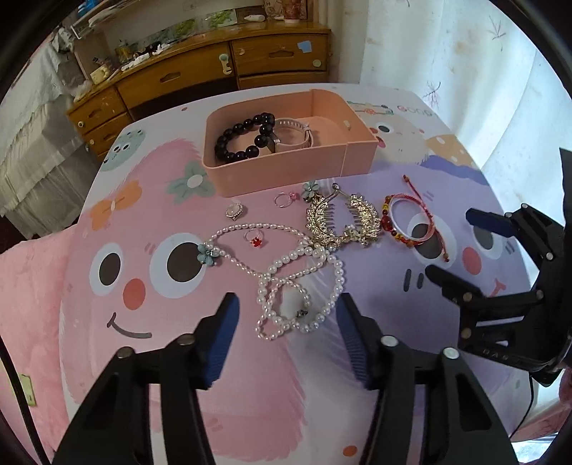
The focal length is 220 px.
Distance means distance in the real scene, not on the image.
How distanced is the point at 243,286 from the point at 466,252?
240mm

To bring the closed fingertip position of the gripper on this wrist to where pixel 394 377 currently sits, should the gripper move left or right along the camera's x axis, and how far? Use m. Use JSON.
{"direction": "right", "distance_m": 0.036}

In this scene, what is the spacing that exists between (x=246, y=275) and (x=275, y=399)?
0.109 metres

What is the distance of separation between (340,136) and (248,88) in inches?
25.20

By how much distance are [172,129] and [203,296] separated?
0.298m

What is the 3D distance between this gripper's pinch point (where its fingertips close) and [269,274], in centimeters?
5.8

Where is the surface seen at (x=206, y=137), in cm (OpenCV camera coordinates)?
(-8.9, -11.9, 21.8)

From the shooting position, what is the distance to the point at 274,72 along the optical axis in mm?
630

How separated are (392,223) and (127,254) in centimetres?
28.7

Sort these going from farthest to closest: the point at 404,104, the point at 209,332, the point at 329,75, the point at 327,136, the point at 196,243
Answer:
the point at 329,75 > the point at 404,104 > the point at 327,136 > the point at 196,243 > the point at 209,332

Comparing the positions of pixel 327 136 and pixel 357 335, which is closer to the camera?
pixel 357 335

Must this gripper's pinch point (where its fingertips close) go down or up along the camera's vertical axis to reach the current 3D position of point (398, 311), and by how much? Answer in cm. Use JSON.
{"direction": "down", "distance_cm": 2.5}

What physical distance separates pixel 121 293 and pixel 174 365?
0.189m

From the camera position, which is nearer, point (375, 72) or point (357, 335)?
point (357, 335)

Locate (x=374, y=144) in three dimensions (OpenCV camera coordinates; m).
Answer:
(0.090, -0.098, 0.193)

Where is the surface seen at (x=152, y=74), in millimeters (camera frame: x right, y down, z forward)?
(-493, -624, 527)

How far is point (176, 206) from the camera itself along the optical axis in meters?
0.230

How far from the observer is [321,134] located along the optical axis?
26.6 centimetres

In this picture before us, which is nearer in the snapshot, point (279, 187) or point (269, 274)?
point (269, 274)

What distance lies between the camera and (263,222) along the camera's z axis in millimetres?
213

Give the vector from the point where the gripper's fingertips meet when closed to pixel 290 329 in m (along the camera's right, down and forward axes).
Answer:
(0.004, 0.035, 0.037)

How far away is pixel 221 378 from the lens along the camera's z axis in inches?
5.95

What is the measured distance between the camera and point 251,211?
0.719ft

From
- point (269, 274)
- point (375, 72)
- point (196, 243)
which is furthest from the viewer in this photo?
point (375, 72)

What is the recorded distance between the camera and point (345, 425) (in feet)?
0.419

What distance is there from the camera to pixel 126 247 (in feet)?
0.692

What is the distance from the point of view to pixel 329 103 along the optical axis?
0.257 m
